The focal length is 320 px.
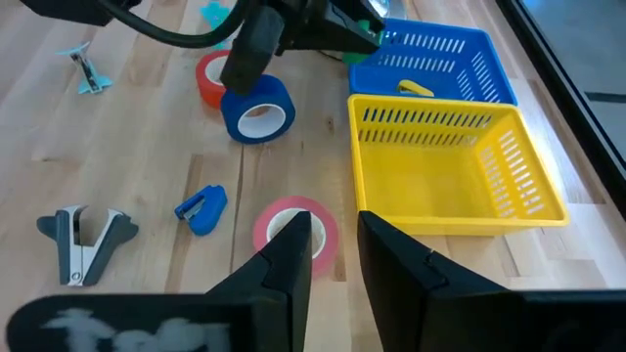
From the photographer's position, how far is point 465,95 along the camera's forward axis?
13.78 inches

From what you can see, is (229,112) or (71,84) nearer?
(229,112)

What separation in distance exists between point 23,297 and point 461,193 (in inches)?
13.63

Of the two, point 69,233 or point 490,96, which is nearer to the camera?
point 69,233

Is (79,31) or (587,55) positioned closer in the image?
(79,31)

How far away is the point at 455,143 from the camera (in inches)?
12.18

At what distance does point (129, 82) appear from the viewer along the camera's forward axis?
32.2 cm

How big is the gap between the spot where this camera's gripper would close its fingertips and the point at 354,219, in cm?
16.3

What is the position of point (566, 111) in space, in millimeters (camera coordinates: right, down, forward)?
(294, -73, 363)

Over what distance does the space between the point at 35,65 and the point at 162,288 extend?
0.908 feet

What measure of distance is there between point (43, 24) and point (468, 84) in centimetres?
47.5

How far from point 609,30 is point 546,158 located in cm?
279.4

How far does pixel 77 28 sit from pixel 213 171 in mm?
252

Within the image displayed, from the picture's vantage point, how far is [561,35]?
2114 millimetres

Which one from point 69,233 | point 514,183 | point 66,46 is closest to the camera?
point 69,233

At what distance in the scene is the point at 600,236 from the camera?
0.939ft

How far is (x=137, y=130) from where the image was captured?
29.2 cm

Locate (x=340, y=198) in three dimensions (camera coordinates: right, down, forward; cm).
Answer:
(2.6, 2.0, 27.8)

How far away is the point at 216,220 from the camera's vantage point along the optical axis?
0.809 feet

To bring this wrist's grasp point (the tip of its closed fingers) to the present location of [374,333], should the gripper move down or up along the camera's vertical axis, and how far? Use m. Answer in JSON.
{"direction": "down", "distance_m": 0.093}

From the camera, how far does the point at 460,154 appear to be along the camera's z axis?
1.033 ft

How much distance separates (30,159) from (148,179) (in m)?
0.099

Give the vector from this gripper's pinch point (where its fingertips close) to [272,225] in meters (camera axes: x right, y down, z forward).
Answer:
(-0.039, 0.018, 0.125)

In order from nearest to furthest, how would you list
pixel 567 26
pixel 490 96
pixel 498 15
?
pixel 490 96 → pixel 498 15 → pixel 567 26

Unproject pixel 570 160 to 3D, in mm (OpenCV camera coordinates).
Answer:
(273, -15, 332)

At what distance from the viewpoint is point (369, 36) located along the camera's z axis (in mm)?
244

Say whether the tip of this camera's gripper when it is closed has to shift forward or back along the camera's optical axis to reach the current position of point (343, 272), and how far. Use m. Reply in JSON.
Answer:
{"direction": "forward", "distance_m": 0.135}
